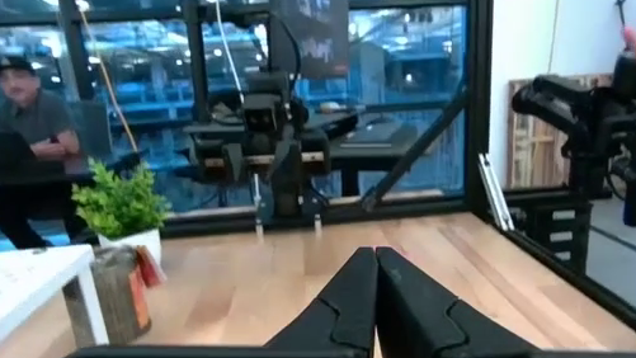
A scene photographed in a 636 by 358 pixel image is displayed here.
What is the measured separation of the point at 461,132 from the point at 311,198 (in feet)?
1.07

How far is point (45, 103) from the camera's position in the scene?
225.3 cm

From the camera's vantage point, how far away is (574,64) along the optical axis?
316.0 cm

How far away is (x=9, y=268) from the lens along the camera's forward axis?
0.911 ft

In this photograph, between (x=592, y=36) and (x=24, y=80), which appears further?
(x=592, y=36)

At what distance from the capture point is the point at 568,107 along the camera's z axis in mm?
844

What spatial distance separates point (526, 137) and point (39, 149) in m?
3.51

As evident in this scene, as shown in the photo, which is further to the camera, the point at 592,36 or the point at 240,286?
the point at 592,36

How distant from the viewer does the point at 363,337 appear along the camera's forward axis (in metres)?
0.06

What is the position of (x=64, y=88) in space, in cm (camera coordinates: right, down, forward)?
(-192.1, -68.6, 319.4)

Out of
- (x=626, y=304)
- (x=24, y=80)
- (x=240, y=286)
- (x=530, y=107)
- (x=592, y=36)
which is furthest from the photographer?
(x=592, y=36)

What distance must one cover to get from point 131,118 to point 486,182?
3103 millimetres

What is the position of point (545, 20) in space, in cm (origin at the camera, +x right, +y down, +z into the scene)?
(174.7, -121.3, 310.8)

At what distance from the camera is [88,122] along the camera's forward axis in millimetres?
2643

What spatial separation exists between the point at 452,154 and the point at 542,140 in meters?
3.17

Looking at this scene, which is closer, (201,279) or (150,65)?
(201,279)

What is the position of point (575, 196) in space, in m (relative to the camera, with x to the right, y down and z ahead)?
(0.521, 0.034, 0.804)

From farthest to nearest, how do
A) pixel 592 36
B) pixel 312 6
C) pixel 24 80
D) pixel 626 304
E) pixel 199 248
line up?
pixel 592 36 > pixel 24 80 > pixel 312 6 > pixel 199 248 > pixel 626 304

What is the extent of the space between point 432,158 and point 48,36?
3.31 metres

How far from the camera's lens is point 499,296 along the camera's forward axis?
491 millimetres

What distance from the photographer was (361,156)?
1190mm

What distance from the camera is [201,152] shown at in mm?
588

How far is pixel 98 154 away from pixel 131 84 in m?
0.92
